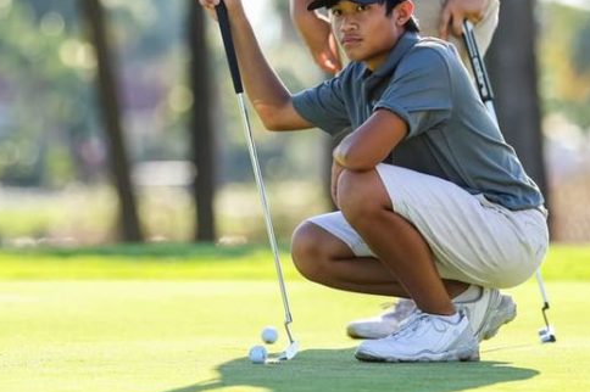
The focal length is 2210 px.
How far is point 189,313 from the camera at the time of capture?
812cm

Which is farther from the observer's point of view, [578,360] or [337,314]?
[337,314]

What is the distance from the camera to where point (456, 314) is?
631 centimetres

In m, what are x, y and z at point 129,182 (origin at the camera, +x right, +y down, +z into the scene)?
(-2.39, -0.20, 31.94)

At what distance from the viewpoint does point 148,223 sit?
144ft

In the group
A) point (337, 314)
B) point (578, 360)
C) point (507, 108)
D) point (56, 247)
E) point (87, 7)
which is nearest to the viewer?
point (578, 360)

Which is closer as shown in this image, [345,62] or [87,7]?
[345,62]

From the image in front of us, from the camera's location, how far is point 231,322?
7745 mm

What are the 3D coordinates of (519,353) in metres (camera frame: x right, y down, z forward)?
(0.65, 0.46, 6.51)

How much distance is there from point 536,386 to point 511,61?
19352mm

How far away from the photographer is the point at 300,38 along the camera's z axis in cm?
771

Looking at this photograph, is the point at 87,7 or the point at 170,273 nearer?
the point at 170,273

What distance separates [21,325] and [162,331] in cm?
52

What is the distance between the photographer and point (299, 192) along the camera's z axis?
48914mm

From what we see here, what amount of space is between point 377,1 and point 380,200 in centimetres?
56

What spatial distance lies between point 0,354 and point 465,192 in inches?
55.0

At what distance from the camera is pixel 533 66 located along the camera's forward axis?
24.7 metres

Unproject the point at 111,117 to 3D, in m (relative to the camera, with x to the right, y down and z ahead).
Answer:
(-2.60, -1.11, 31.20)

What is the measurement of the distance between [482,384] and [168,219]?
39.9 m

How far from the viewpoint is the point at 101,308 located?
8318mm

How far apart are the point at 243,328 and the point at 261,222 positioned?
30.7 m

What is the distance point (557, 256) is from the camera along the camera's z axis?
1406 centimetres

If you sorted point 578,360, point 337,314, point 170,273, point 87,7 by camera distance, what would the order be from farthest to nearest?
point 87,7
point 170,273
point 337,314
point 578,360
